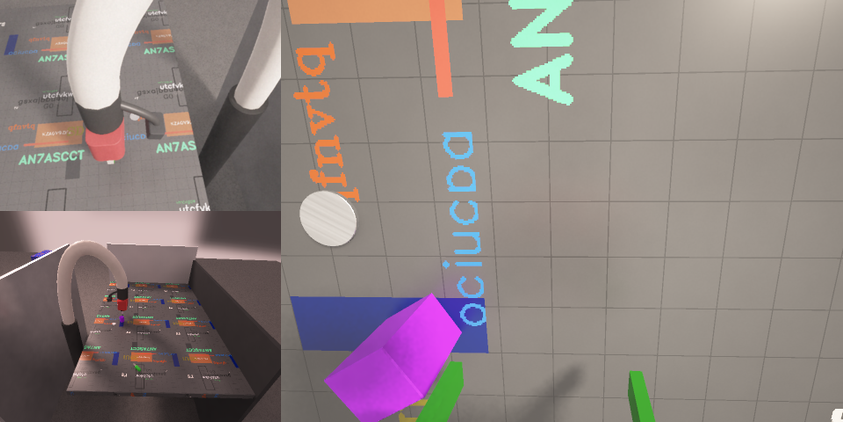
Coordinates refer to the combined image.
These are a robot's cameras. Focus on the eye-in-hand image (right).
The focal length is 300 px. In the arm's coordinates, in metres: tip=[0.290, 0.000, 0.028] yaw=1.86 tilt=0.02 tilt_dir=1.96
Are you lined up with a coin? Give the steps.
Coin: at (329, 218)
Where the gripper would land: (550, 334)
Offset right in the picture ≈ -0.084 m
Offset up in the picture ≈ 0.049 m
Picture right, in the arm's axes = (cos(yaw), sin(yaw)) = (cos(1.86), sin(1.86)) = (-0.285, 0.958)
Picture up, in the arm's axes = (-sin(yaw), cos(yaw)) = (-0.958, -0.285)
Move = offset right × picture right + offset up × picture up = -0.084 × (-0.285, 0.958) + 0.049 × (-0.958, -0.285) = (-0.023, -0.094) m
Target = tip + move = (0.290, 0.000) + (-0.023, -0.094) = (0.267, -0.094) m
Distance to move = √((-0.023)² + (-0.094)²) = 0.097 m
Lined up (within 0.02 m)? 0.097 ≥ 0.02, so no
